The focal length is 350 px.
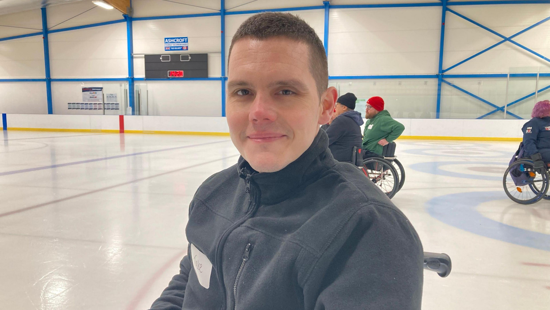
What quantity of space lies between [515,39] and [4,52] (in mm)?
23923

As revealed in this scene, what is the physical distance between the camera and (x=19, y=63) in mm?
18109

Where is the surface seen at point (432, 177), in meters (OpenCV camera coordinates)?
(2.56, 0.37, 5.70)

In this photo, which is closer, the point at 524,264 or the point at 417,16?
the point at 524,264

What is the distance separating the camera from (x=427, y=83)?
14.0 m

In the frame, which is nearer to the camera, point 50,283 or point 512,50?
point 50,283

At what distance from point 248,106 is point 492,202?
4353 mm

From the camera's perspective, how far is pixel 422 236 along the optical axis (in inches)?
119

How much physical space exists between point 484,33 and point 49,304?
52.6 ft

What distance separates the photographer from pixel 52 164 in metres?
6.65

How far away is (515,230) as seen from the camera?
10.6ft

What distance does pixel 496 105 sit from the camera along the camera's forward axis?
13.0m

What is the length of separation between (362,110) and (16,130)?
15.7 meters

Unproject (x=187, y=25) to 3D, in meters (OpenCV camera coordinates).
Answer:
(-3.95, -5.85, 15.85)

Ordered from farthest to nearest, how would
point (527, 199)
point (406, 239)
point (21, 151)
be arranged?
1. point (21, 151)
2. point (527, 199)
3. point (406, 239)

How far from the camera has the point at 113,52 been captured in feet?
54.9

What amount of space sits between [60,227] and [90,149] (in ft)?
21.4

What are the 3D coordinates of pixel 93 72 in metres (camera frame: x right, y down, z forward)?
(-8.80, -4.00, 17.05)

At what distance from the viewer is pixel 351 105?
403 centimetres

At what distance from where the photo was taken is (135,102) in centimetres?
1638

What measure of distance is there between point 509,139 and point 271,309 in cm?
1396

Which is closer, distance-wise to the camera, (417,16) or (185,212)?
(185,212)

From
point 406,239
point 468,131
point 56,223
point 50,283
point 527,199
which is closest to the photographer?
point 406,239
